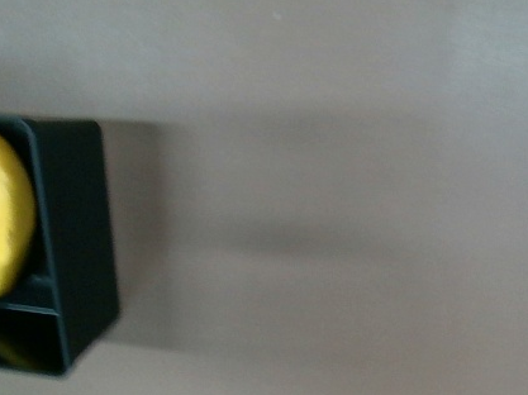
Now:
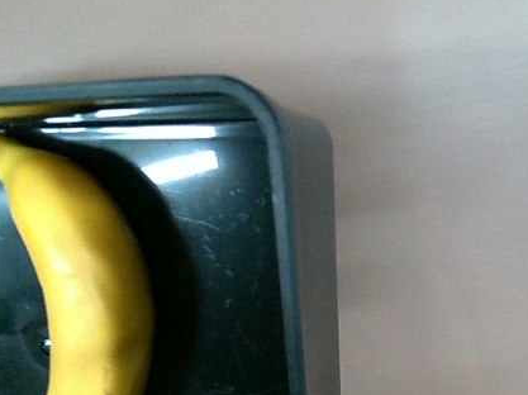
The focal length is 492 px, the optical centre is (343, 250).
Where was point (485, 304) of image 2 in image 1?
[470, 189]
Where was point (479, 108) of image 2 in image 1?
[498, 43]
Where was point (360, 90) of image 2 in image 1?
[420, 12]
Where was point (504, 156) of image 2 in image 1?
[507, 82]
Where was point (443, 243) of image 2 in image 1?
[451, 137]
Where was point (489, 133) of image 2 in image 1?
[501, 63]
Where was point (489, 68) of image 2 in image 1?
[511, 17]
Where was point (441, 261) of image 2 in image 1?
[446, 150]
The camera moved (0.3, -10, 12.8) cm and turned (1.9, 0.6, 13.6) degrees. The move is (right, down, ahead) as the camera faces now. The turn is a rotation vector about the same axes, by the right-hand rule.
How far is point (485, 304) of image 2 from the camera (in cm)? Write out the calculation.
In image 1: (470, 189)
Lens distortion: small
With the camera's turn undone = (470, 189) rotated by (-1.9, -0.6, -13.6) degrees = (448, 178)
Parallax in y = 178 - 304 = -126 px
Pixels from centre = 178 - 250 = -72 px
Depth = (focal length * move down - pixels from centre * move ahead) / parallax = (492 * (-10) - (-72) * 12.8) / (-126) = (-4920 - (-921.6)) / (-126) = -3998.4 / (-126) = 31.7 cm
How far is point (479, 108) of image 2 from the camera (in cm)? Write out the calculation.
In image 1: (498, 43)
Lens distortion: small
With the camera's turn undone = (498, 43) rotated by (-1.9, -0.6, -13.6) degrees = (440, 33)
Parallax in y = 33 - 108 = -75 px
Pixels from centre = 33 - 250 = -217 px
Depth = (focal length * move down - pixels from centre * move ahead) / parallax = (492 * (-10) - (-217) * 12.8) / (-75) = (-4920 - (-2777.6)) / (-75) = -2142.4 / (-75) = 28.6 cm
